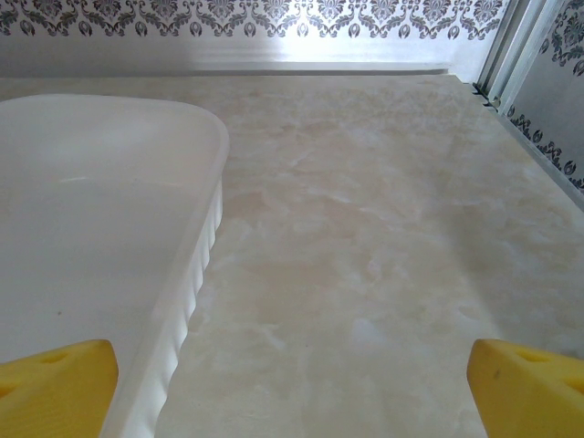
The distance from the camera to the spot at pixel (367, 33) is 0.413 metres.
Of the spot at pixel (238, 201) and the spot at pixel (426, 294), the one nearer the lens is the spot at pixel (426, 294).
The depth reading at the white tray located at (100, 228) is 0.233 metres.
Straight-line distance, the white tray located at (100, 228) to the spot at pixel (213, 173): 0.106 metres.
